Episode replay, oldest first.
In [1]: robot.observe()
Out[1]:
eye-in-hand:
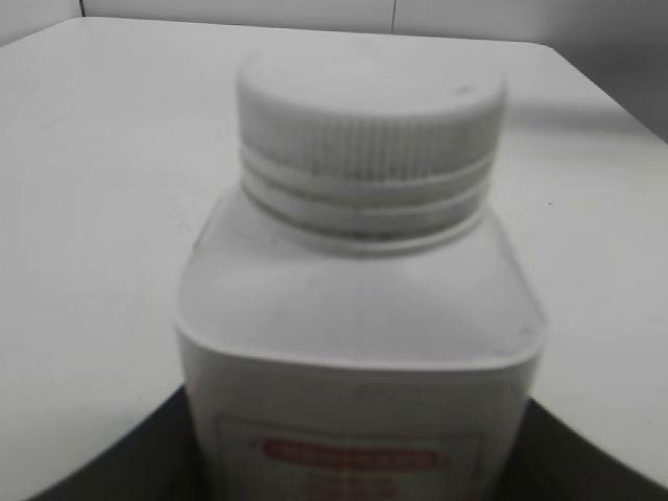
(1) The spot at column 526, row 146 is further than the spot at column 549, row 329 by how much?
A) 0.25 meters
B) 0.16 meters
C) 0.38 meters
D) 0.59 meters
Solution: B)
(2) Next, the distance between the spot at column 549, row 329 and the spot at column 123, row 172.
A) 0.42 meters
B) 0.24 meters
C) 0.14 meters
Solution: B)
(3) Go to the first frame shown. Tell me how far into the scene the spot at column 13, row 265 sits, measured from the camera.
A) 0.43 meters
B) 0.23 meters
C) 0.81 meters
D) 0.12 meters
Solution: B)
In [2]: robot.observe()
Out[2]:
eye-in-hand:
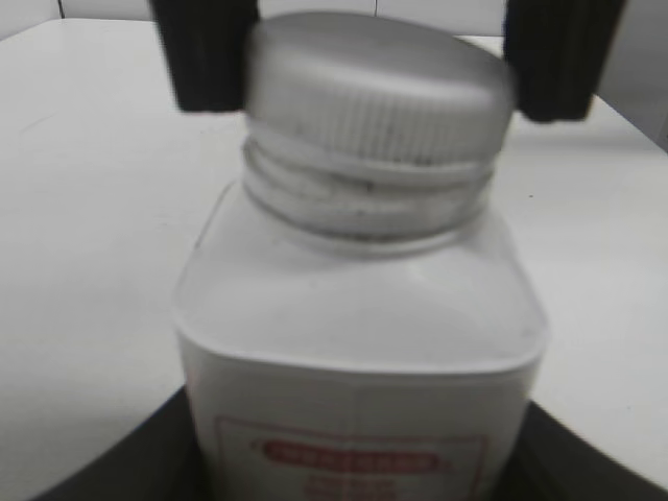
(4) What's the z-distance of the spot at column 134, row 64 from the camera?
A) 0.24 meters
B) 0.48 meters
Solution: B)
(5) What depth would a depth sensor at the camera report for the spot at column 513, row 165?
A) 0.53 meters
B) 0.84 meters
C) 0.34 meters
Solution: C)
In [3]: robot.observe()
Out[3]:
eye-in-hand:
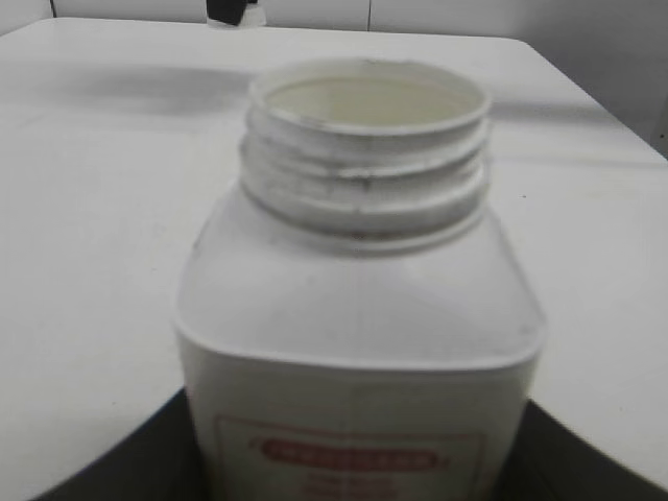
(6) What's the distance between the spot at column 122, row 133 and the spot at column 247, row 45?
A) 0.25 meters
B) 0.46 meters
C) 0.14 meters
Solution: A)
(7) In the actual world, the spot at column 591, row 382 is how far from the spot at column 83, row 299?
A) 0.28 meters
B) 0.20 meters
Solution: B)
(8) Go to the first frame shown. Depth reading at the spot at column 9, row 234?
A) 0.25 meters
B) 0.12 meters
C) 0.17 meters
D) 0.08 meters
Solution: A)
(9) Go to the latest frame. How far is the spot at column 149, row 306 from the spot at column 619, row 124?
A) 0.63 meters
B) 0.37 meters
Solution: B)
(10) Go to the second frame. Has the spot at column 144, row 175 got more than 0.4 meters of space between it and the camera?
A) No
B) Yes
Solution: A)
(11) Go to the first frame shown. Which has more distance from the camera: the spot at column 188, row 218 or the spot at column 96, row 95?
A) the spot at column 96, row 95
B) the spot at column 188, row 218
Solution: A)
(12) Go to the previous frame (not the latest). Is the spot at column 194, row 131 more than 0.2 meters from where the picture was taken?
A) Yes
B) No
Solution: A)
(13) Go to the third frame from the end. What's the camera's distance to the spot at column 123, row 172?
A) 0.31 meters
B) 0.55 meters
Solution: A)
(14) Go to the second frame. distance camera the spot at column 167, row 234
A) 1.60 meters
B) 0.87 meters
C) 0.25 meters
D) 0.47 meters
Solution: C)
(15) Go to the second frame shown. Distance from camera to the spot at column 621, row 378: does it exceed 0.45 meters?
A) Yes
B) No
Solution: B)
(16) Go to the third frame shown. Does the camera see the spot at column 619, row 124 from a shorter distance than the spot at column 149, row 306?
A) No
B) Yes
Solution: A)
